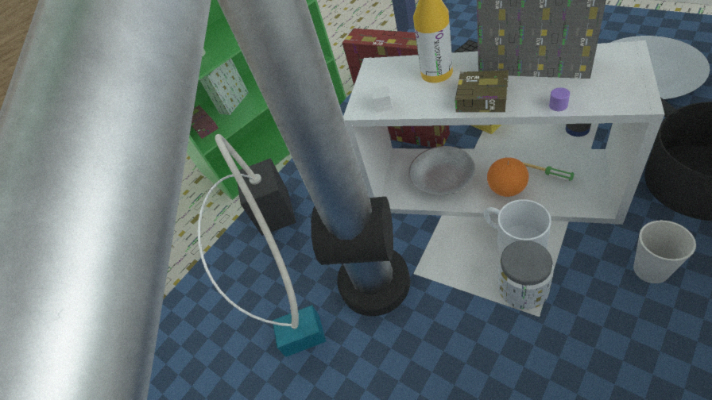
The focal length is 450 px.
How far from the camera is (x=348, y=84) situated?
2486 millimetres

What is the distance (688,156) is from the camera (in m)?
0.923

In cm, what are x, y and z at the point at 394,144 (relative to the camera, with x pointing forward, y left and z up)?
(114.4, -9.7, 14.2)

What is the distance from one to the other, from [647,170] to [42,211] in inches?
39.94

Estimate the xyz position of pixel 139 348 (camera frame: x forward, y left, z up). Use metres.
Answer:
(0.188, 0.090, -0.062)

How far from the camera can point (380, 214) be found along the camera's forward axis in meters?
0.707

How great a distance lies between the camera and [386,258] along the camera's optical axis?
729mm

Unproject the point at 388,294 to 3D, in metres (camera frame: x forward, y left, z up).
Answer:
(0.846, -0.062, -0.177)

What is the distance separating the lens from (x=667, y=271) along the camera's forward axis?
0.741 m

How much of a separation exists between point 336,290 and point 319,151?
42.6 centimetres

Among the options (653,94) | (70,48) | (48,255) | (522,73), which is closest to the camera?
(48,255)

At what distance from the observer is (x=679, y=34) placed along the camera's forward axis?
3.804ft

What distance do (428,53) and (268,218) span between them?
496mm

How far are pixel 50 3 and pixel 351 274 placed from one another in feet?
2.142

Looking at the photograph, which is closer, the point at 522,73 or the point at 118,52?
the point at 118,52

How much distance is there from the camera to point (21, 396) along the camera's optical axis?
152mm

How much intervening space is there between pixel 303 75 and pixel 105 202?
1.096 feet

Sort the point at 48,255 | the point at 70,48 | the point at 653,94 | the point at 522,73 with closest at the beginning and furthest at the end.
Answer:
the point at 48,255, the point at 70,48, the point at 653,94, the point at 522,73

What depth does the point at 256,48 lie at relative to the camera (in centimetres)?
45.7

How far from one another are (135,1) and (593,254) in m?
0.853

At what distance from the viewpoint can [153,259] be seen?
0.659 feet

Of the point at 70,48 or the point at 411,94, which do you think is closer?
the point at 70,48
